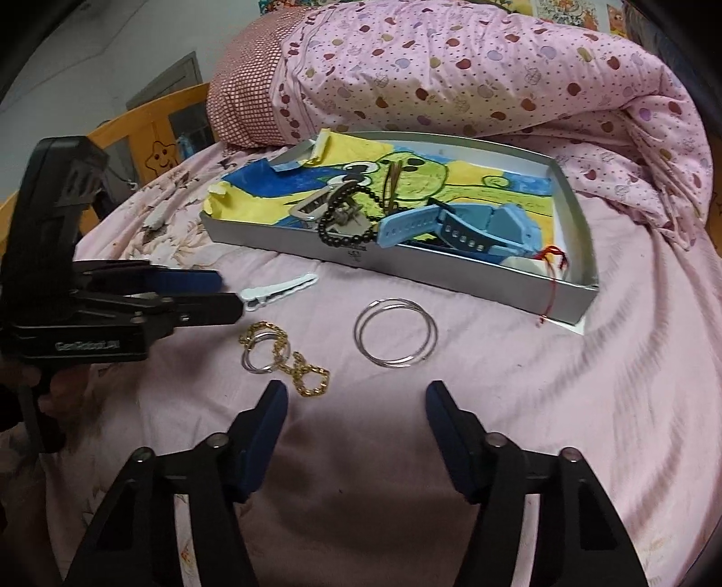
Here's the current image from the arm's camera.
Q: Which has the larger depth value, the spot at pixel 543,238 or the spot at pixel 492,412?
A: The spot at pixel 543,238 lies farther out.
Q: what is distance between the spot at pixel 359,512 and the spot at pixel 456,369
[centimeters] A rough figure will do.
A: They're about 8cm apart.
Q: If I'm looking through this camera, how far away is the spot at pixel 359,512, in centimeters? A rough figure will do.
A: 9cm, roughly.
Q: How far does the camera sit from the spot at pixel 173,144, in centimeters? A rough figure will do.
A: The spot at pixel 173,144 sits about 46cm away.
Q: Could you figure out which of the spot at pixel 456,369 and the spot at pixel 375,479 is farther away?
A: The more distant is the spot at pixel 456,369.
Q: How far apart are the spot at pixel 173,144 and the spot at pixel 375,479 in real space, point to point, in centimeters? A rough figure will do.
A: 73cm
